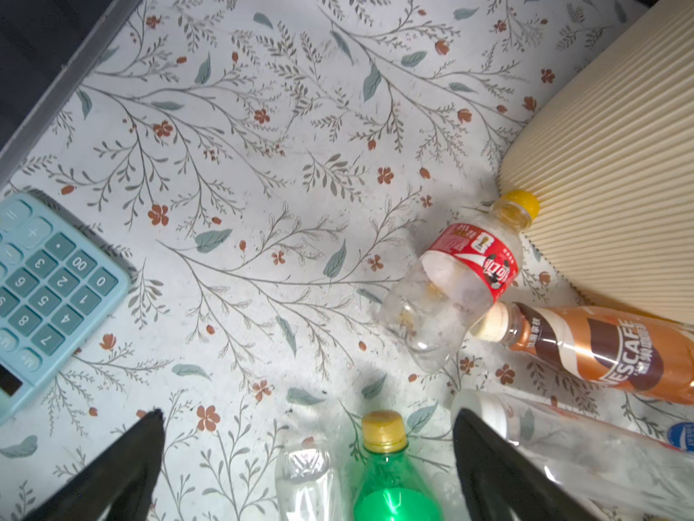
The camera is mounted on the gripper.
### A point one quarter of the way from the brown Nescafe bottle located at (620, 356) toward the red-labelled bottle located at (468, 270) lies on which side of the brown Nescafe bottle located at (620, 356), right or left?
left

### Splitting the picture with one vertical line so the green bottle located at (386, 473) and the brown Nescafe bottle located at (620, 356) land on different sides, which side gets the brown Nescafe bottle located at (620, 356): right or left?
right

